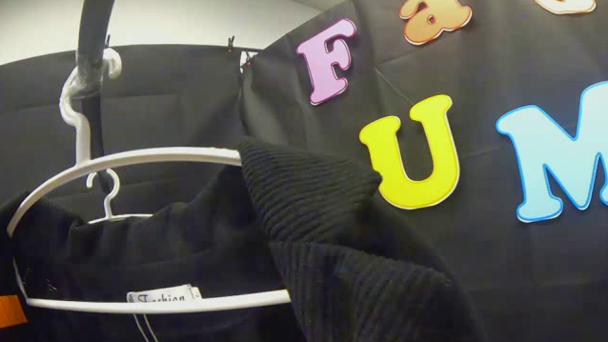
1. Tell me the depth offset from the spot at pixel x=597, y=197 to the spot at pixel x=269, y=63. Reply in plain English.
by 86.0 cm
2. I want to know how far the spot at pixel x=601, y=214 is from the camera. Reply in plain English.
Roughly 36.2 cm.
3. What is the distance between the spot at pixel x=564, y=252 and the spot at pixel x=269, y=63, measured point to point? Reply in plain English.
Roughly 126.7 cm.
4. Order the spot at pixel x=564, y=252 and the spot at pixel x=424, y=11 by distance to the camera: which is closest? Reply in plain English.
It looks like the spot at pixel x=564, y=252 is nearer.
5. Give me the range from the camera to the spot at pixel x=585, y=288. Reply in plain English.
Its depth is about 34.9 cm.
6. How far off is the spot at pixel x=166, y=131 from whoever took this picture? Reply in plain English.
120.0 cm from the camera.
